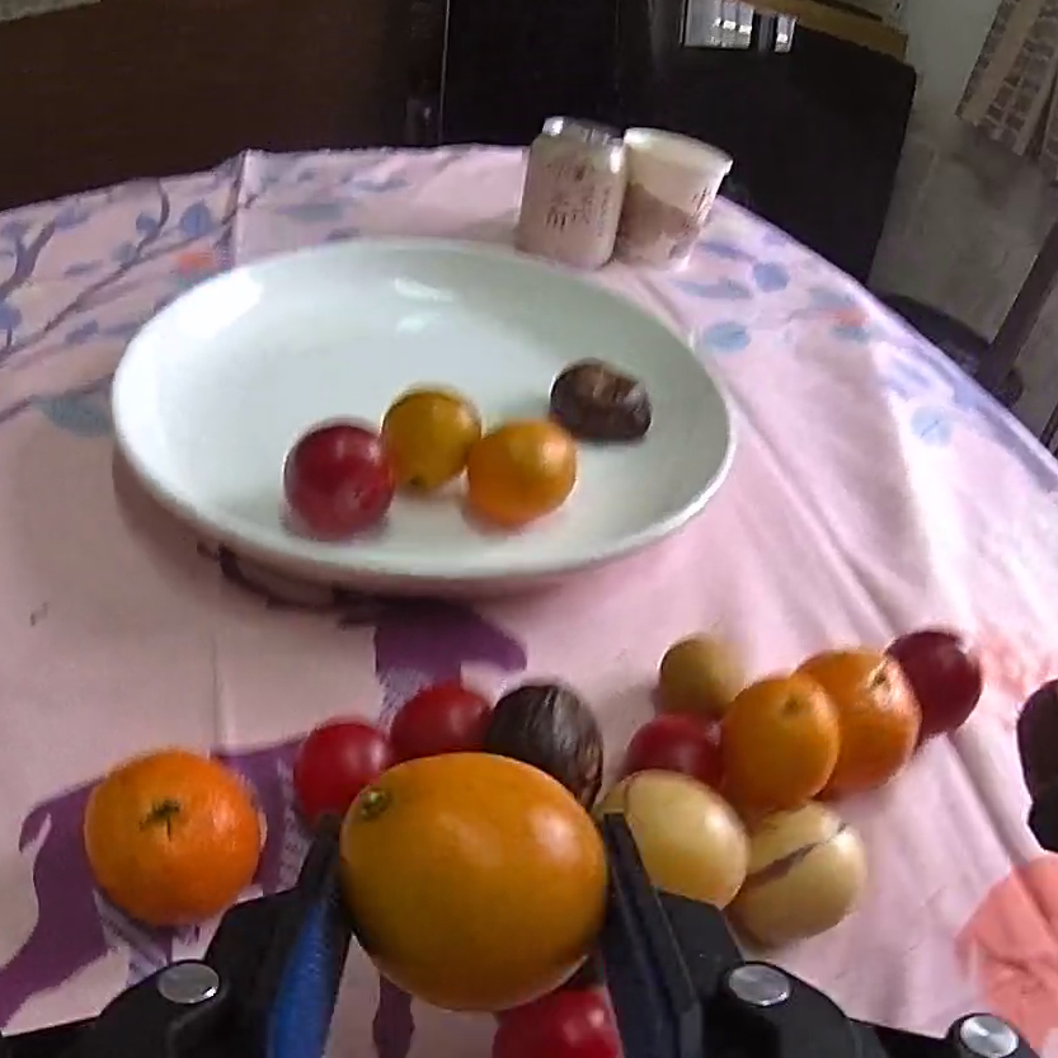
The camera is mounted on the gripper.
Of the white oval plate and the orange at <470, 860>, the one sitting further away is the white oval plate.
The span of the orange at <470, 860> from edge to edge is 3.6 centimetres.
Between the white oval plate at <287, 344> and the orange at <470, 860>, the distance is 32.0 centimetres.
